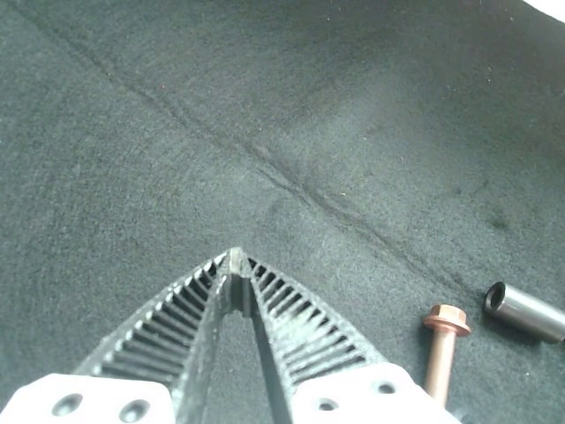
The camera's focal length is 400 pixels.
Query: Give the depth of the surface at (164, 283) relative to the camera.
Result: Roughly 18.2 cm
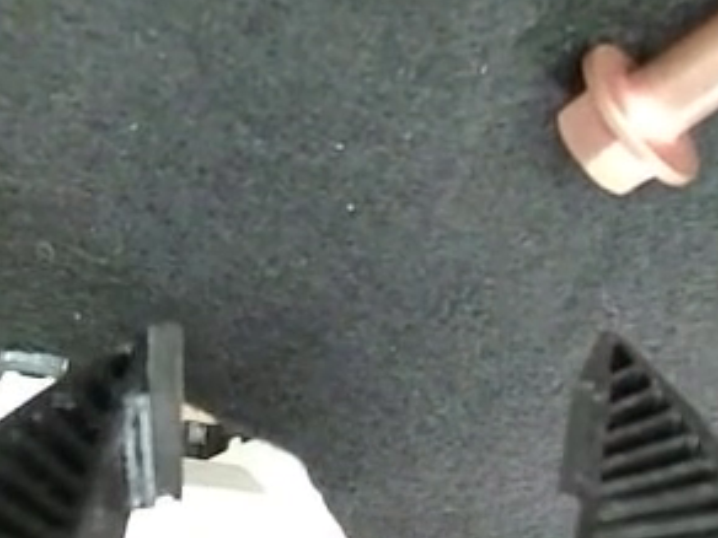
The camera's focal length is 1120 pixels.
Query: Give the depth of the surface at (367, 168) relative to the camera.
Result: Roughly 15.4 cm
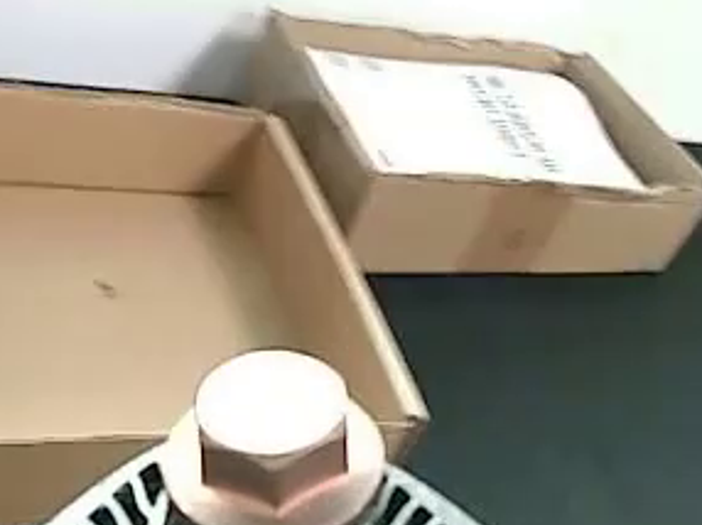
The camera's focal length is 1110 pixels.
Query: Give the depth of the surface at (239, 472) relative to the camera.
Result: Roughly 11.1 cm
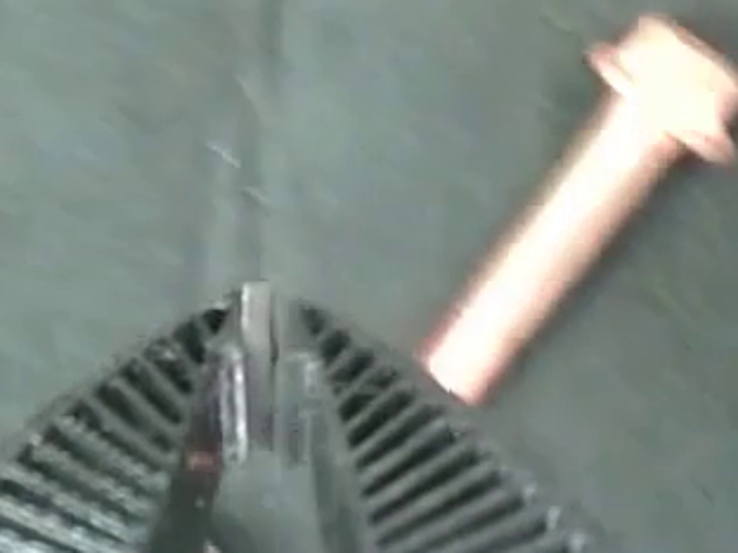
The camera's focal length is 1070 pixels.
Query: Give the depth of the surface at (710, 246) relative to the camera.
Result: Roughly 13.8 cm
